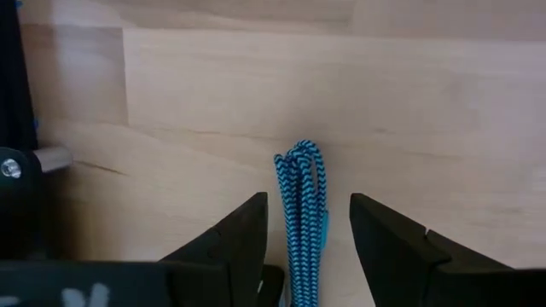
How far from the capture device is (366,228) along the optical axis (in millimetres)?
88

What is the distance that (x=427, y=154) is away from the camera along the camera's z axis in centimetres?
12.0

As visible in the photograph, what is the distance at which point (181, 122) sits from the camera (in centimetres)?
13.3

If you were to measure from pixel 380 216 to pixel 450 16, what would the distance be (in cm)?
8.5

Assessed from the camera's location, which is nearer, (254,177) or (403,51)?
(403,51)

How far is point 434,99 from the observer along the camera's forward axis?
4.48 inches

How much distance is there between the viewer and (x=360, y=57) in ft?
0.375

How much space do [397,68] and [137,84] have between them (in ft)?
0.386

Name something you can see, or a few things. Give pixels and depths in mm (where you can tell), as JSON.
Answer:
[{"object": "wooden table", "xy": [427, 101], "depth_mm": 115}, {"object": "teal braided cable", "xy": [300, 223]}]

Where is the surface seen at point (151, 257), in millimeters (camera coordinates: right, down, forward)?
(-70, 56, 154)

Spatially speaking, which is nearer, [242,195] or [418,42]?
[418,42]

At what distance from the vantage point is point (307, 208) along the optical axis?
11.9cm

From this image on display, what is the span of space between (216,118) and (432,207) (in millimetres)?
107

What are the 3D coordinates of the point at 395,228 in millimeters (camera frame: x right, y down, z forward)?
(32, 19, 73)

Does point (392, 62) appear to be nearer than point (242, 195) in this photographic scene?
Yes

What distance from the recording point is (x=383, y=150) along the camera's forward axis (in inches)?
4.80

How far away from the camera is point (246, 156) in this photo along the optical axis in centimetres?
13.2

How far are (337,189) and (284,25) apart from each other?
7.6 cm
